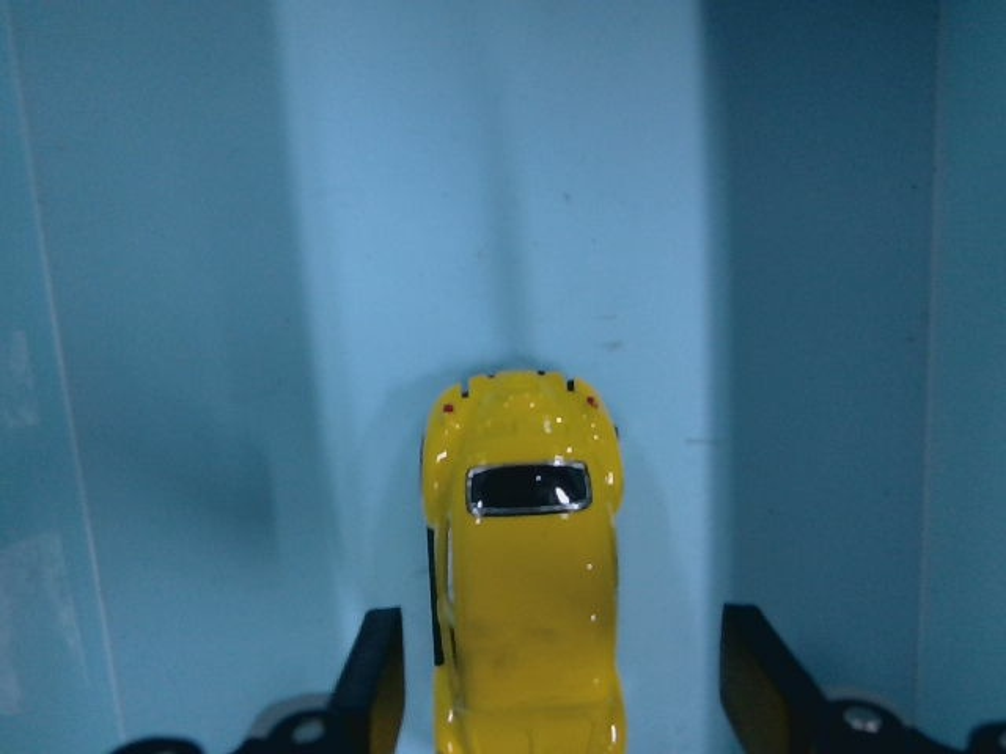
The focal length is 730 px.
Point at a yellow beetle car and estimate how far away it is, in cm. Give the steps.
Location: (522, 459)
Opposite edges: (429, 564), (616, 562)
Size in the image = √((616 − 429)² + (564 − 562)²) = 187 px
Real size ≈ 4.1 cm
Depth = focal length × real size / size in the image = 730 × 4.1 / 187 = 16.0 cm
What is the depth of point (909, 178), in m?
0.180
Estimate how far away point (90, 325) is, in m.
0.171
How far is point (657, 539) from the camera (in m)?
0.191
